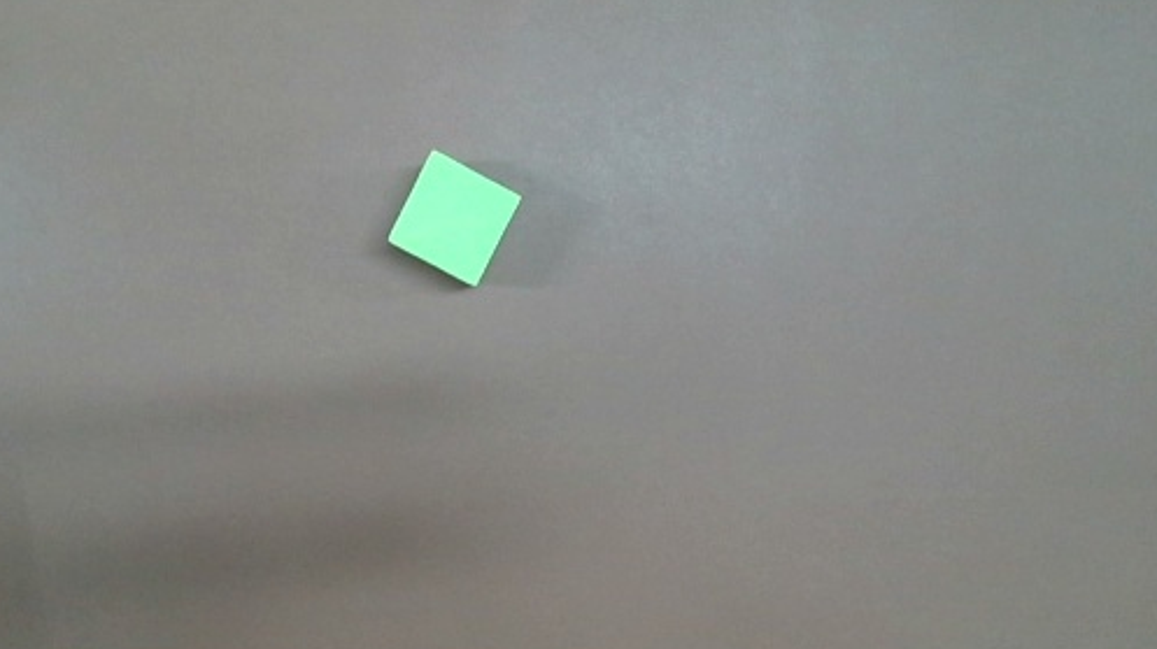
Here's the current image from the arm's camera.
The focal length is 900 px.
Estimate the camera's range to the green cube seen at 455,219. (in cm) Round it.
Around 54 cm.
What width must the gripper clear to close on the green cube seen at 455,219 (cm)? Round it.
Close to 6 cm.
